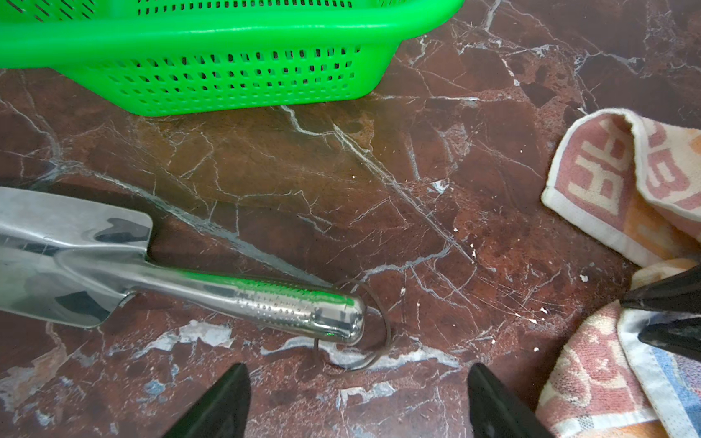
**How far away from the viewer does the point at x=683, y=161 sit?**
22.4 cm.

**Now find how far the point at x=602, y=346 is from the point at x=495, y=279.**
7.8 cm.

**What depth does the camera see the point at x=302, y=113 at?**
21.8 cm.

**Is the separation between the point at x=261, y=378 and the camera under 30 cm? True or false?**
True.

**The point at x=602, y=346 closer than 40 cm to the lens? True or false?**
True.

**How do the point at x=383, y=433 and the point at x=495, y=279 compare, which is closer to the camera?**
The point at x=383, y=433.

